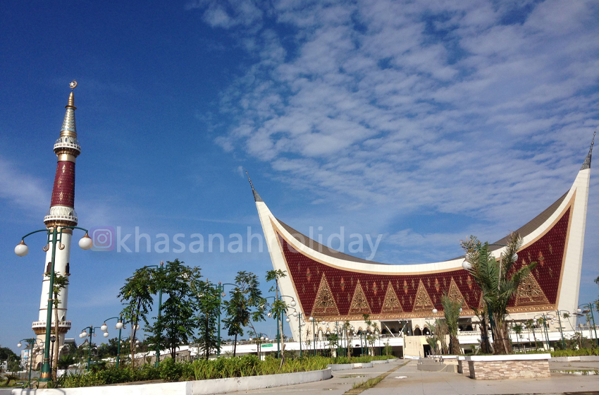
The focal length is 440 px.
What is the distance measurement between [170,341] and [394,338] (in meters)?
38.7

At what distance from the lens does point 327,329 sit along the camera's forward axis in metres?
56.0

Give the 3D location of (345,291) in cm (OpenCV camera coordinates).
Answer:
(599, 1221, 5709)

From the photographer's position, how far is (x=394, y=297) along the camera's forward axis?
185 feet

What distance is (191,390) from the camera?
1145cm

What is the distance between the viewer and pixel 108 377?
12.9 metres

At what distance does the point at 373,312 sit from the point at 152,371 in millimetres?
45840

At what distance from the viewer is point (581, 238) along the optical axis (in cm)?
5194

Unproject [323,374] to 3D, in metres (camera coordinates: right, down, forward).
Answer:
(0.98, 7.15, 17.75)

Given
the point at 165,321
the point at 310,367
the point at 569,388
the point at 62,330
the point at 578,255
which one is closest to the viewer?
the point at 569,388

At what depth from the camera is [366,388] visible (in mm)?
12367

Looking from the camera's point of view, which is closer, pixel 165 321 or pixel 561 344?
pixel 165 321

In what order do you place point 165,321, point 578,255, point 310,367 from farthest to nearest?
point 578,255, point 165,321, point 310,367

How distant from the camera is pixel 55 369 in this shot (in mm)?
23156

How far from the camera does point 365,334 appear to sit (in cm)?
5184

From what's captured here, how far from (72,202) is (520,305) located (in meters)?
51.1

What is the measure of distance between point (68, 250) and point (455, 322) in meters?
35.4

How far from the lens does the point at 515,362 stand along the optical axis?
12891mm

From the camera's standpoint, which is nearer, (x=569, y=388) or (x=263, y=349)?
(x=569, y=388)

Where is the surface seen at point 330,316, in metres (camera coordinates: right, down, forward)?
(4.02, 15.21, 56.31)

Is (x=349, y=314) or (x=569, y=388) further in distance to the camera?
(x=349, y=314)

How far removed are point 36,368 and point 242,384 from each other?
36.2 meters

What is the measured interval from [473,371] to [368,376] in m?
6.79
